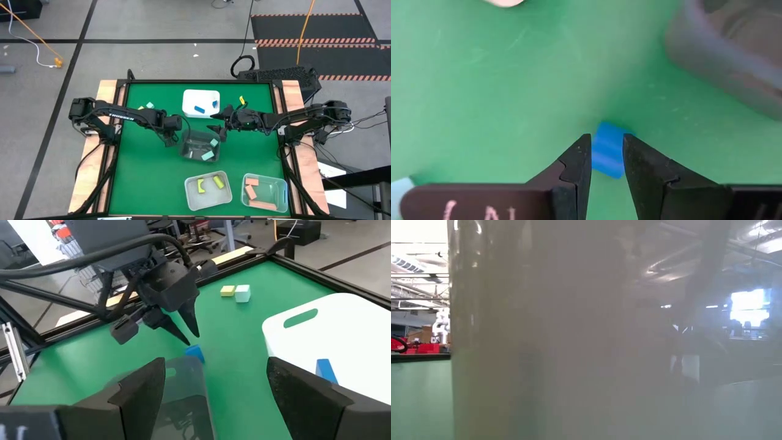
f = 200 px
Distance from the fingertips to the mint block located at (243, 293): 14.5 in.
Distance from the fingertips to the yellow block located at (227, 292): 16.0 in.
